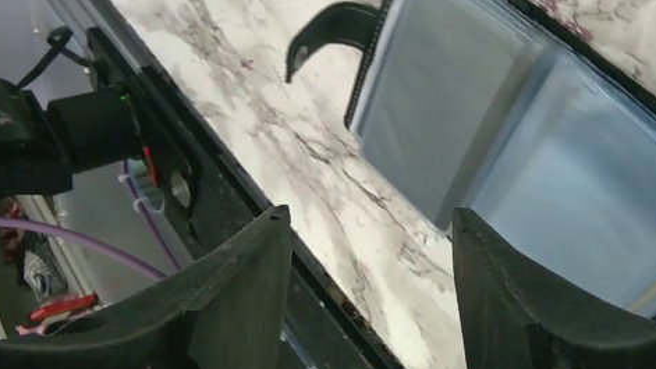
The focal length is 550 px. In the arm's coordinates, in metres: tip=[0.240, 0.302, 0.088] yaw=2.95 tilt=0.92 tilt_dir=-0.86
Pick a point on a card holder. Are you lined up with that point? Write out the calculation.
Card holder: pixel (468, 77)
Going straight down, the gripper lands at: (506, 157)
Gap right in the picture ≈ -0.015 m
Gap up in the picture ≈ 0.026 m
Picture right, in the arm's axes = (cos(yaw), sin(yaw)) = (cos(2.95), sin(2.95)) = (-0.982, 0.190)
Picture up, in the arm's axes = (-sin(yaw), cos(yaw)) = (-0.190, -0.982)
Move = gap right × picture right + gap up × picture up = -0.015 × (-0.982, 0.190) + 0.026 × (-0.190, -0.982) = (0.010, -0.028) m
Target = tip + move = (0.240, 0.302) + (0.010, -0.028) = (0.250, 0.274) m
Distance to move = √(0.010² + (-0.028)²) = 0.030 m
Lined up (within 0.02 m)? 0.030 ≥ 0.02, so no
